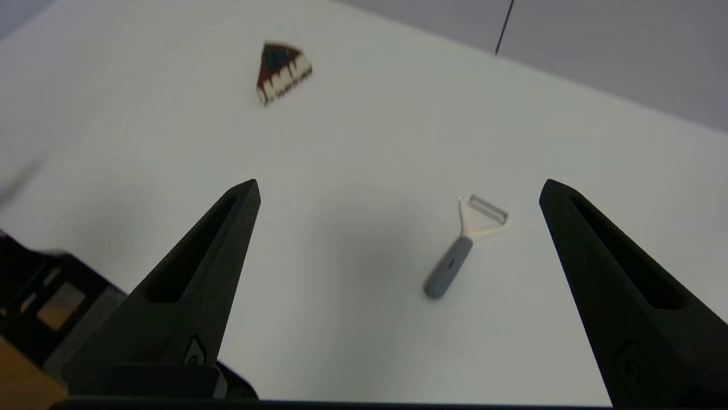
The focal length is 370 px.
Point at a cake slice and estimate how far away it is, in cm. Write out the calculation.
Location: (286, 67)
Endpoints: (258, 82), (299, 50)
Apparent size = √((299 − 258)² + (82 − 50)²) = 52 px
Real size ≈ 8.3 cm
Depth = focal length × real size ÷ apparent size = 370 × 8.3 ÷ 52 = 59.1 cm
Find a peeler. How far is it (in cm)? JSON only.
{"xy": [443, 275], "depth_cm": 43.2}
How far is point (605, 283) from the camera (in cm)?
9.0
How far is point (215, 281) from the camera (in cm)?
9.1
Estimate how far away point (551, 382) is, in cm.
38.5
